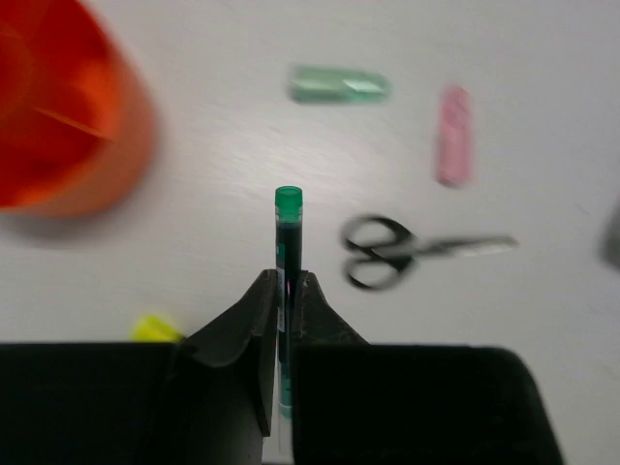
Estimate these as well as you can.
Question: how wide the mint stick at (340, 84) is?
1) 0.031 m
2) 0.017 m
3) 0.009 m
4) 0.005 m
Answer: 1

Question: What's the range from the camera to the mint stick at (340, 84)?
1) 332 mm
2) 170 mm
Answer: 1

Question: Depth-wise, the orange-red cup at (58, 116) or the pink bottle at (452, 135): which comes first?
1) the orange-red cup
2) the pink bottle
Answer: 1

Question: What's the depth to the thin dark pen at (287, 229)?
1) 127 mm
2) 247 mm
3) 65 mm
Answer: 1

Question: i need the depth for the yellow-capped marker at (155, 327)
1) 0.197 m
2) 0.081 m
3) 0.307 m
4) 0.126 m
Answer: 3

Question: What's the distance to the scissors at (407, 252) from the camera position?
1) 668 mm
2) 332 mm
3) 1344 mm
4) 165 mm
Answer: 2

